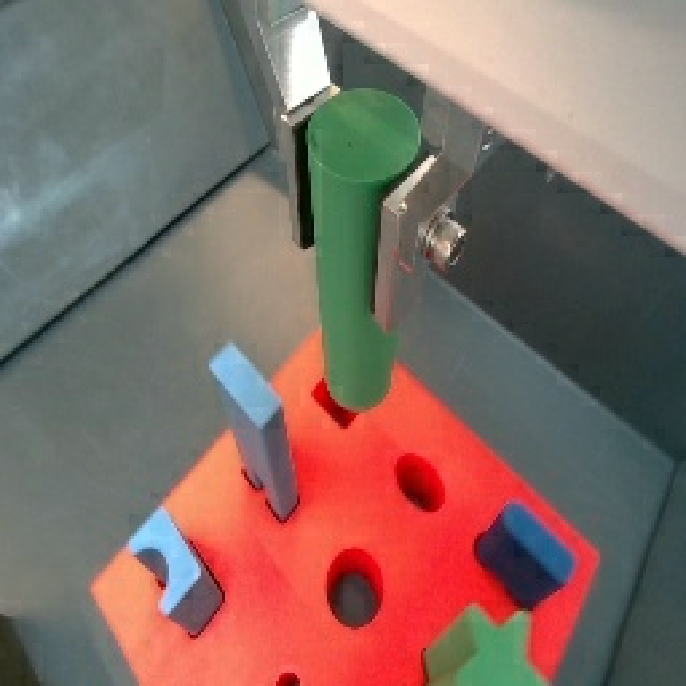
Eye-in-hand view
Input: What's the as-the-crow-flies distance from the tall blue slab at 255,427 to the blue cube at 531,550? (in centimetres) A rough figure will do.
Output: ~15 centimetres.
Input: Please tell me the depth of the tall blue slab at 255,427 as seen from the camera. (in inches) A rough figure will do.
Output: ~8 inches.
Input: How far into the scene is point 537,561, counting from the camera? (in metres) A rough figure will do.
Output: ~0.22 metres.
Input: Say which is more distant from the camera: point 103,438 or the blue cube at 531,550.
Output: Point 103,438.
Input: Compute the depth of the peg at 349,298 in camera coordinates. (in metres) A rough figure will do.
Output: ~0.15 metres.
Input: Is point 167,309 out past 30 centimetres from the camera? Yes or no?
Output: Yes.
